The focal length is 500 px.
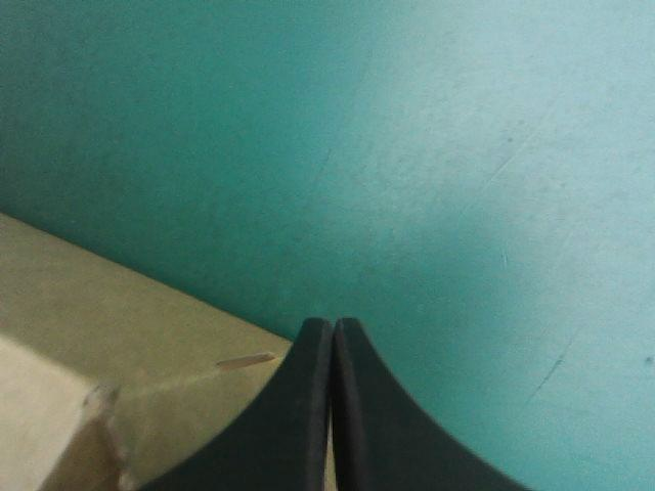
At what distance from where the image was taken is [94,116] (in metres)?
0.30

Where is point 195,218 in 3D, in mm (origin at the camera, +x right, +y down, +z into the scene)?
(-73, -2, 284)

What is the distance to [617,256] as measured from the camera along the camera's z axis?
0.748ft

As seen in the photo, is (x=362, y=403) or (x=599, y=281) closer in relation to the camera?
(x=362, y=403)

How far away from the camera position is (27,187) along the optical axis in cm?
31.4

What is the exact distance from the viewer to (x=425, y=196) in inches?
9.81

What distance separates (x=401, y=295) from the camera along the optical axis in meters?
0.26

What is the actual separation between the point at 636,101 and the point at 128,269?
273mm

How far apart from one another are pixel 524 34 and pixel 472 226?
9.1 centimetres

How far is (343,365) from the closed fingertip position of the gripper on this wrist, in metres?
0.03

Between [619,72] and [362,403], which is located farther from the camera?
[619,72]

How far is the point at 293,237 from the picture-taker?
26.9 centimetres

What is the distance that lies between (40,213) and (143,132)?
0.09 metres

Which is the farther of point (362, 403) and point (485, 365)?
point (485, 365)

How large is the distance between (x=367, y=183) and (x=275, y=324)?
0.09 m

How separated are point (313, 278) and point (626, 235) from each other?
0.485 feet

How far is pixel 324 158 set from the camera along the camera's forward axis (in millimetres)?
262

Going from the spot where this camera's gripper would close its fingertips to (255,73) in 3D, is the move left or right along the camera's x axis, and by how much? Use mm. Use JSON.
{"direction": "left", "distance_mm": 39}

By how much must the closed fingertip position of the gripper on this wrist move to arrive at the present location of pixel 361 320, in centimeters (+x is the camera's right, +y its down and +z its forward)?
(1.7, 1.9, 13.9)

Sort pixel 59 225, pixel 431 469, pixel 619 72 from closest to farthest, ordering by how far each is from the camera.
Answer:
pixel 431 469
pixel 619 72
pixel 59 225

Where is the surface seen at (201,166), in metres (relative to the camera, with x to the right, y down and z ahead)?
(-0.070, -0.031, 0.282)

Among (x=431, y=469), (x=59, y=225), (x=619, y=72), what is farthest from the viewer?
(x=59, y=225)

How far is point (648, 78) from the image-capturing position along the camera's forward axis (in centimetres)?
22.0

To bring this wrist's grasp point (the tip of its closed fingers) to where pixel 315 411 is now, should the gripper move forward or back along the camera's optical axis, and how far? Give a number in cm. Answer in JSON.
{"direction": "back", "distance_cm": 4.2}

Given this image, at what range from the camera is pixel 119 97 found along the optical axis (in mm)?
293

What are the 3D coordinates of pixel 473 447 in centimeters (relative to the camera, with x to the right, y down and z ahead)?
(7.2, 11.0, 24.9)

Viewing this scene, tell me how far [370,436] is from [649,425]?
0.22m
